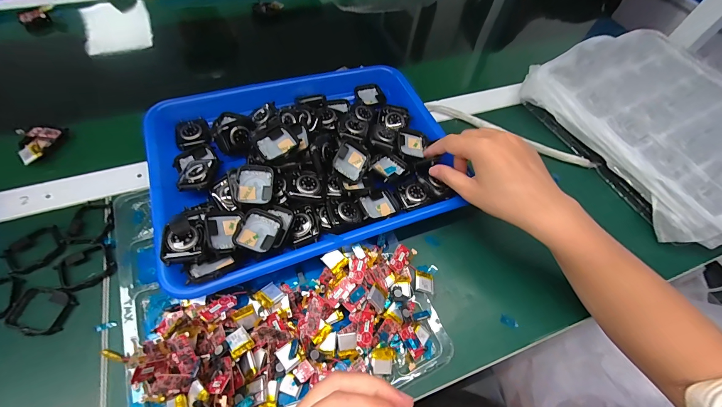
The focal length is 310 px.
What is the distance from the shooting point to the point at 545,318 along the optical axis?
308 mm

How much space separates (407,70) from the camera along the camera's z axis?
1.857 meters

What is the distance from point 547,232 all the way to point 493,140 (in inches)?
3.62

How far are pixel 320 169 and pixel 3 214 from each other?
32.5 centimetres

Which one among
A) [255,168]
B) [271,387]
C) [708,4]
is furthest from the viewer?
[708,4]

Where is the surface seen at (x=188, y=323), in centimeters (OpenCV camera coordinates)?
(-13.8, 9.6, 25.0)

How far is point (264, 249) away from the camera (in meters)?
0.284

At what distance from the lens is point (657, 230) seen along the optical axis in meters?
0.356

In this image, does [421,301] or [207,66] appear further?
[207,66]

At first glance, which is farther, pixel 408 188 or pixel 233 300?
pixel 408 188

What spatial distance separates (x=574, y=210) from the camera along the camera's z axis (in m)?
0.264

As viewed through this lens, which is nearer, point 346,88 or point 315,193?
point 315,193

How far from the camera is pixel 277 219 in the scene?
304 millimetres

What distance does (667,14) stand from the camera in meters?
0.866

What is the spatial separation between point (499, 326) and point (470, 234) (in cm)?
9.8

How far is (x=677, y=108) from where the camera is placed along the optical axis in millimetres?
407

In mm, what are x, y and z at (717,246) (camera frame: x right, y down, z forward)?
(384, 46, 336)

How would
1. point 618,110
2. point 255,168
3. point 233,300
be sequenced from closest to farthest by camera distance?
point 233,300
point 255,168
point 618,110

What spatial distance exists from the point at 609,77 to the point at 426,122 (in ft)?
0.908

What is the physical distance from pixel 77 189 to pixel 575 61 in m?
0.658

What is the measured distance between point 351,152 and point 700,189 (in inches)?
15.23

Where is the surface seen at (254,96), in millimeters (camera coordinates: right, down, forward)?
(-143, -144, 421)

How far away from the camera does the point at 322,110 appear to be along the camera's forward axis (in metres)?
0.382
